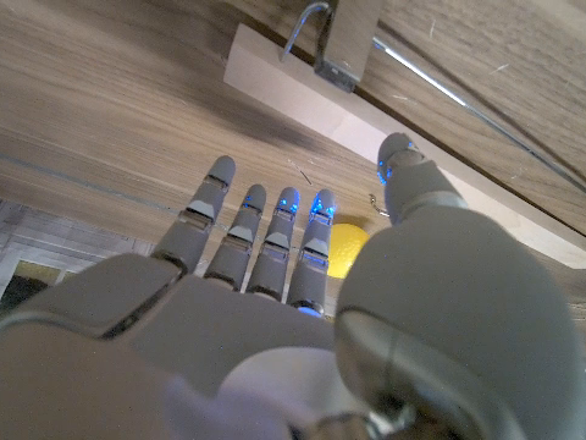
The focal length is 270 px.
[request] Find the depth of pixel (303, 82). Reply in plain English.
[reply] The z-distance from the camera to pixel (303, 82) is 15.0 cm.
[request] Could you estimate how far pixel (475, 37) is from the camera? Reply in plain English.
[reply] The estimated depth of pixel (475, 37) from the camera is 13.0 cm.
[request] Tell me: pixel (573, 58) or pixel (245, 99), which is nearer the camera? Reply in plain English.
[reply] From the camera's viewpoint, the closer of pixel (573, 58) and pixel (245, 99) is pixel (573, 58).
[request] Which sits further from the lens, pixel (172, 197) or pixel (119, 23)? Reply in plain English.
[reply] Ranking pixel (119, 23) and pixel (172, 197) by depth, the farther comes out as pixel (172, 197).
[request] Tell me the distance from the viewpoint to pixel (316, 120). Reply in plain English.
[reply] By my estimate, pixel (316, 120) is 16.9 cm from the camera.
